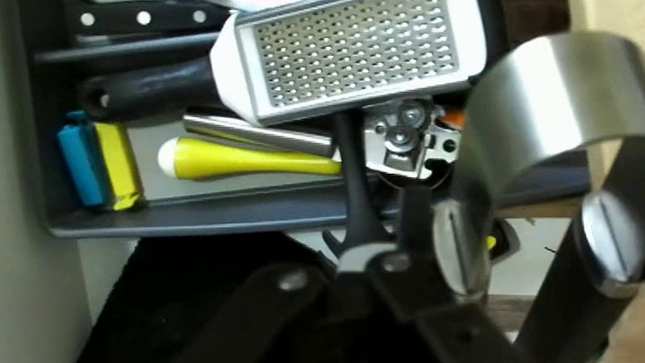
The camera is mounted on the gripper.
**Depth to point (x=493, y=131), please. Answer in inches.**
5.2 inches

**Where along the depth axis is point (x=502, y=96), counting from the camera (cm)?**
13.1 centimetres

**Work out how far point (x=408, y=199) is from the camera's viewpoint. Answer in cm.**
15.4 centimetres

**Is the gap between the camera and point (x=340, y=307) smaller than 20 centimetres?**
yes

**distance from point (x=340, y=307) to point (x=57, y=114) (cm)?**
36.1 centimetres

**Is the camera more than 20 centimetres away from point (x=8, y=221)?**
yes

